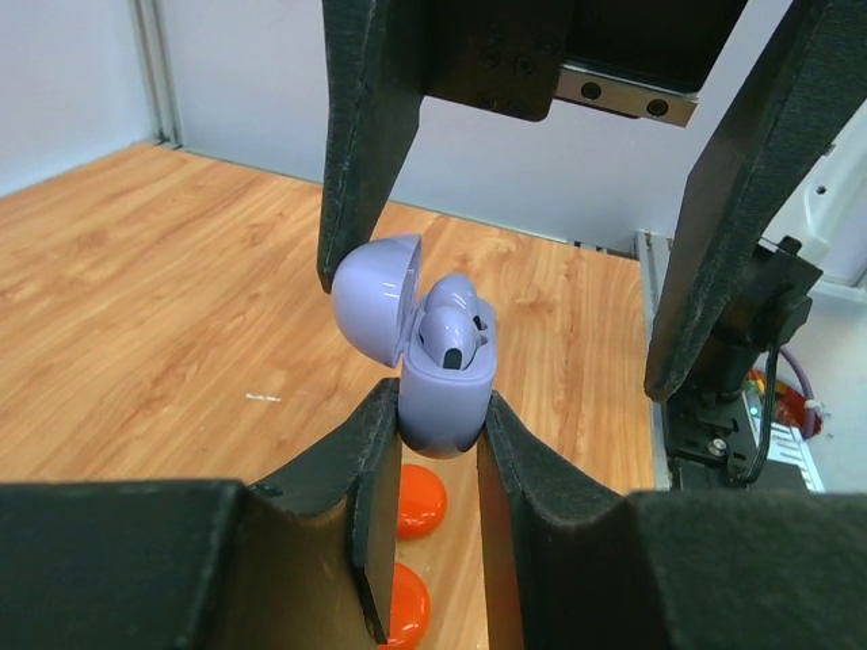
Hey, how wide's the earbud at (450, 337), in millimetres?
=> 15 millimetres.
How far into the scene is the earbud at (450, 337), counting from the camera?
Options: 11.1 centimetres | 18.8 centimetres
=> 11.1 centimetres
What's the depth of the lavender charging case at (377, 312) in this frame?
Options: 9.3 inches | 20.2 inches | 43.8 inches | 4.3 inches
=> 4.3 inches
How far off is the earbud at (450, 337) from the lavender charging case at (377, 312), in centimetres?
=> 1.6 centimetres.
